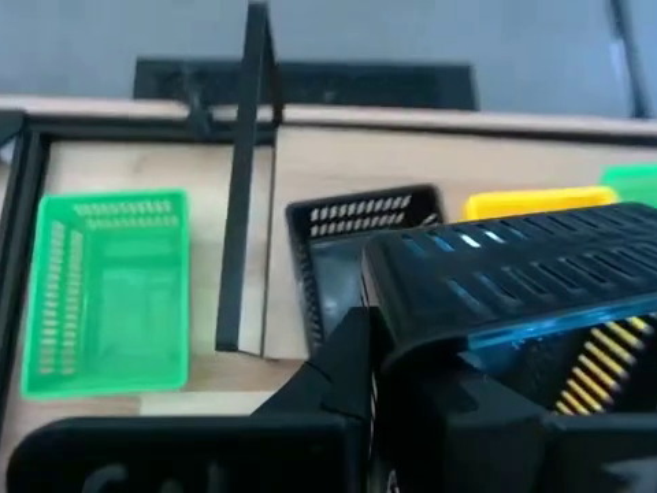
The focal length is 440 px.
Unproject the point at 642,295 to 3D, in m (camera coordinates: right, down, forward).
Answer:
(0.061, 0.009, 0.085)

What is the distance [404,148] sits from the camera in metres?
0.40

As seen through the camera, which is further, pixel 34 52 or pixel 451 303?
pixel 34 52

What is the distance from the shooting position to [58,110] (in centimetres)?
41.0

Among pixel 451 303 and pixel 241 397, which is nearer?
pixel 451 303

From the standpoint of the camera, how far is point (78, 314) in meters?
0.37

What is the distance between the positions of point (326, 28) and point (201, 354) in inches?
55.11

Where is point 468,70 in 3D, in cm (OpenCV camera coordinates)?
(25.7, -32.2, 81.0)

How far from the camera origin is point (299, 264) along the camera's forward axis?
0.31 metres

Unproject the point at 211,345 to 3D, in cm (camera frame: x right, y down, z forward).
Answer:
(-10.0, 8.5, 38.0)

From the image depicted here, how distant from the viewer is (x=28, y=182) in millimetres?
390

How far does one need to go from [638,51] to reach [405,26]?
837 mm

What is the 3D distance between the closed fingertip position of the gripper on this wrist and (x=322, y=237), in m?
0.25

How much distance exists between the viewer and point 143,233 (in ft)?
1.31

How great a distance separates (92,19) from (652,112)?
1894 millimetres

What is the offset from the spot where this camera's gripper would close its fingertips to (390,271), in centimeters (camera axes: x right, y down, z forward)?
(0.4, -1.4, -1.0)

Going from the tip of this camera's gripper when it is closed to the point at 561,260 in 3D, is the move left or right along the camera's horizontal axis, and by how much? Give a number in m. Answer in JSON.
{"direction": "right", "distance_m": 0.042}

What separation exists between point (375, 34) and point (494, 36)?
42.0cm

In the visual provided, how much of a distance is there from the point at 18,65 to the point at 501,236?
67.67 inches

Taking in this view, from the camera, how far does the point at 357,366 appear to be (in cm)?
7.3

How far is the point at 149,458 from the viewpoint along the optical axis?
3.6cm

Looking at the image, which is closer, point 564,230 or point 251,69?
point 564,230

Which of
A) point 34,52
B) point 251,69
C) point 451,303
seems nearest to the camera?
point 451,303

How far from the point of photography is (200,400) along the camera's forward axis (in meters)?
0.37

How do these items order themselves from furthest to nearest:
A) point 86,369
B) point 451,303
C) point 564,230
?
point 86,369 > point 564,230 > point 451,303

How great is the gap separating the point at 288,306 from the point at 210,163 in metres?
0.17

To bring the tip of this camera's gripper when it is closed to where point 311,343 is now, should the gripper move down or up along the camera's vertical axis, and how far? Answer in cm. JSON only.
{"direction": "down", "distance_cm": 4.6}
